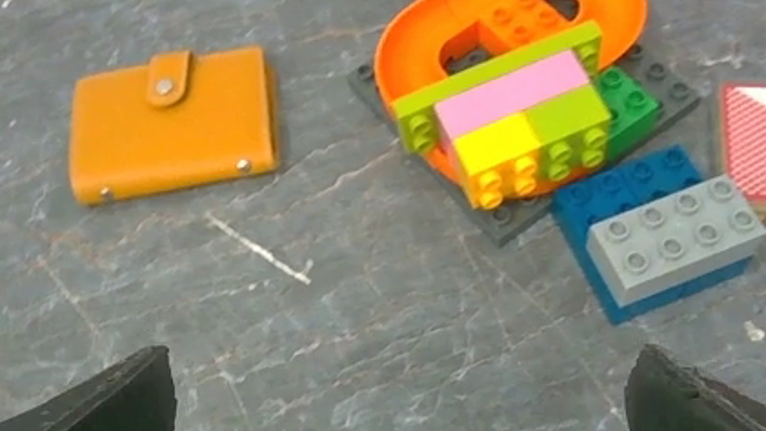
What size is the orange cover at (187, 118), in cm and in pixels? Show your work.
Real size ≈ 10.8 cm
Endpoints: (70, 141), (273, 102)
Size in pixels = √((273 − 70)² + (141 − 102)²) = 207 px
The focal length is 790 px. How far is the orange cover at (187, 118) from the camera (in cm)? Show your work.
Depth = focal length × real size / size in pixels = 790 × 10.8 / 207 = 41.2 cm
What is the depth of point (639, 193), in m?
0.35
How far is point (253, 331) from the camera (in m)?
0.37
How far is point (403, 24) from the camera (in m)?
0.40
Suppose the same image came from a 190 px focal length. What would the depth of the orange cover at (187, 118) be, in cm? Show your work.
Depth = focal length × real size / size in pixels = 190 × 10.8 / 207 = 9.9 cm
